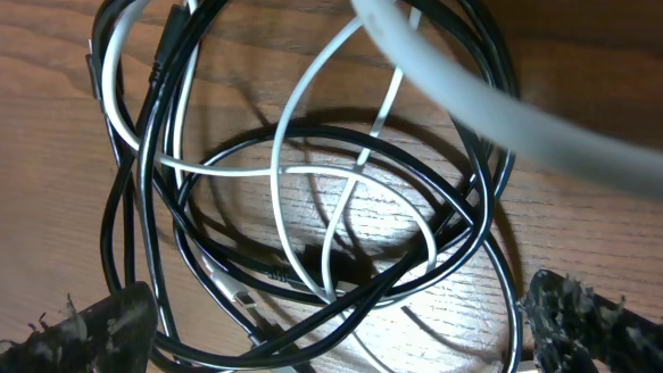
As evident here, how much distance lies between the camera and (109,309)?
0.250ft

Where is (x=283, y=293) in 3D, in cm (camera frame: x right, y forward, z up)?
(-2.1, 16.3, -4.8)

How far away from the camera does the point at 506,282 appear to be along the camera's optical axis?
0.130m

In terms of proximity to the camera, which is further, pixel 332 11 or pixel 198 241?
pixel 198 241

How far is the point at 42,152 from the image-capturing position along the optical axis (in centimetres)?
19.4

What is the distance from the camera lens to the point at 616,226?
11.8cm

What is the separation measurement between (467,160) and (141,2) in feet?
0.455

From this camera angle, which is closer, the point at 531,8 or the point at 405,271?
the point at 531,8

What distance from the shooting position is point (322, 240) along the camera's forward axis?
0.155 m

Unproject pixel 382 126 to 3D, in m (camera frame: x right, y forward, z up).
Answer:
(0.018, 0.131, 0.021)

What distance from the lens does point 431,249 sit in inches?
5.14

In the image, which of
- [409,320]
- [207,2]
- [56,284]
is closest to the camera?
[207,2]

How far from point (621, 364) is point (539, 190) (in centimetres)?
6.9

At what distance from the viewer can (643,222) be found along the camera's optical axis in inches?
4.53

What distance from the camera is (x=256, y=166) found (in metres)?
0.154

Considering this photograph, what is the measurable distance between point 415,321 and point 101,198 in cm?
16.7

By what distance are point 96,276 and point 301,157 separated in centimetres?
15.9
